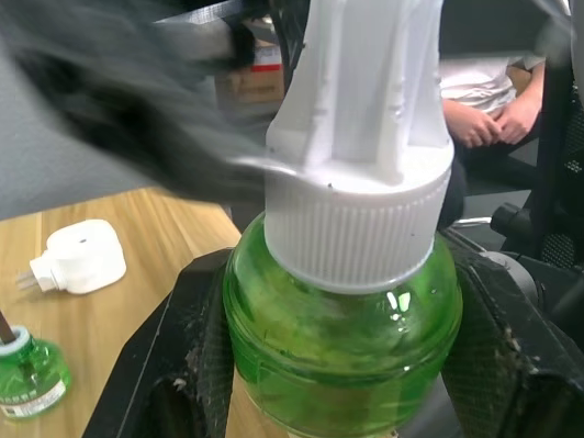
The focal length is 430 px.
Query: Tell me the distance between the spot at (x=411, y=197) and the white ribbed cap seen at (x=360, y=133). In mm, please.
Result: 10 millimetres
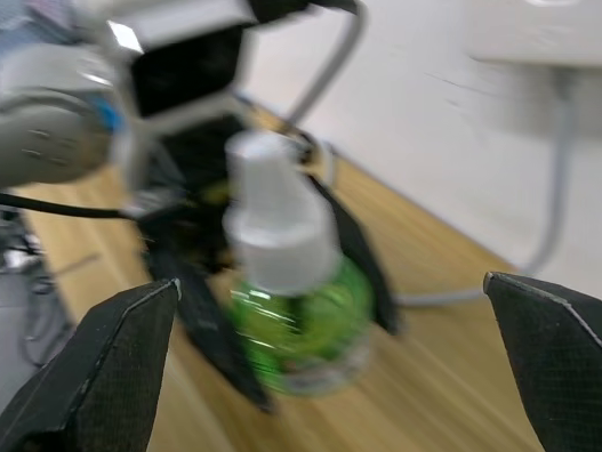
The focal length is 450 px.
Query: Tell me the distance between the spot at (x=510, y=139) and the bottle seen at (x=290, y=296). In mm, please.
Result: 251 millimetres
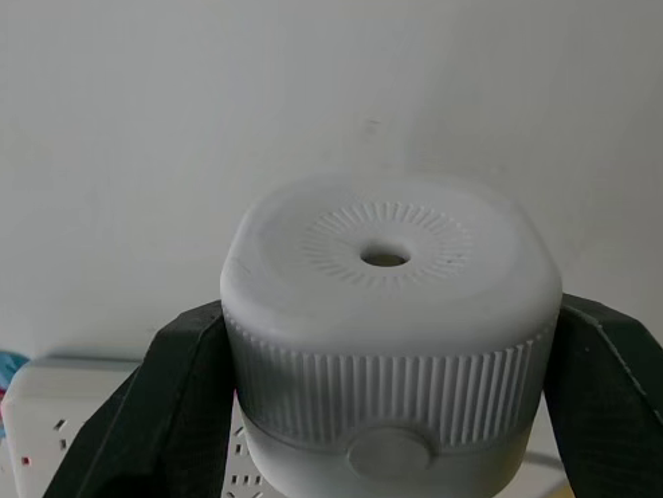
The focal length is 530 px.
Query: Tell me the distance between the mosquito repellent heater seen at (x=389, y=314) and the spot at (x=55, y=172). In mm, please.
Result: 205 millimetres
